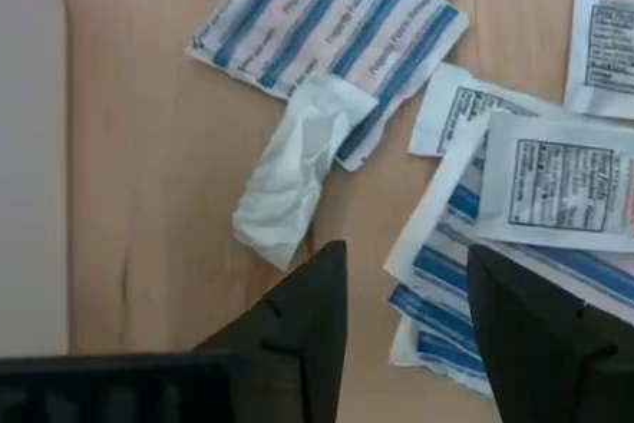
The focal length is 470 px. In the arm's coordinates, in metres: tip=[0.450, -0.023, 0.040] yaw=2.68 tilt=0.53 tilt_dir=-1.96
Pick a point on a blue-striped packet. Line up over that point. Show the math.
Blue-striped packet: pixel (438, 277)
Where the gripper would land: (409, 263)
Error right in the picture ≈ 0.008 m
Error up in the picture ≈ -0.004 m
Picture right, in the arm's axes = (cos(yaw), sin(yaw)) = (cos(2.68), sin(2.68)) = (-0.895, 0.445)
Picture up, in the arm's axes = (-sin(yaw), cos(yaw)) = (-0.445, -0.895)
Move = error right * picture right + error up * picture up = 0.008 * (-0.895, 0.445) + (-0.004) * (-0.445, -0.895) = (-0.005, 0.007) m
Target = tip + move = (0.450, -0.023) + (-0.005, 0.007) = (0.445, -0.016) m
Length of the move = sqrt((-0.005)^2 + 0.007^2) = 0.009 m
Lined up already (within 0.02 m)? 0.009 < 0.02, so yes
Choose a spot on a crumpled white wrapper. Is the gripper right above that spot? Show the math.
Crumpled white wrapper: pixel (294, 178)
Where the gripper would land: (409, 263)
Error right in the picture ≈ -0.033 m
Error up in the picture ≈ 0.024 m
Picture right, in the arm's axes = (cos(yaw), sin(yaw)) = (cos(2.68), sin(2.68)) = (-0.895, 0.445)
Picture up, in the arm's axes = (-sin(yaw), cos(yaw)) = (-0.445, -0.895)
Move = error right * picture right + error up * picture up = -0.033 * (-0.895, 0.445) + 0.024 * (-0.445, -0.895) = (0.019, -0.036) m
Target = tip + move = (0.450, -0.023) + (0.019, -0.036) = (0.469, -0.059) m
Length of the move = sqrt(0.019^2 + (-0.036)^2) = 0.041 m
Lined up (within 0.02 m)? 0.041 >= 0.02, so no
